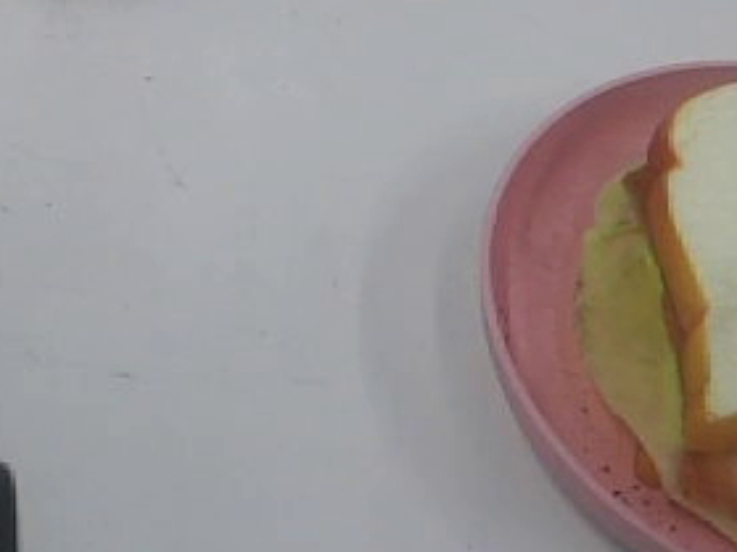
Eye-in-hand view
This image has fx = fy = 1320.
* **viewer distance to the white matte table @ (143, 297) (centimetres):** 44.0
* **pixel (231, 534) depth value (centimetres):** 39.0
* **pixel (305, 437) range from camera (centimetres):** 41.1
* **pixel (603, 114) range from camera (centimetres):** 46.6
* **farther object (pixel (627, 62) | pixel (302, 262)):** pixel (627, 62)
* **camera depth of pixel (373, 133) (centimetres):** 49.0
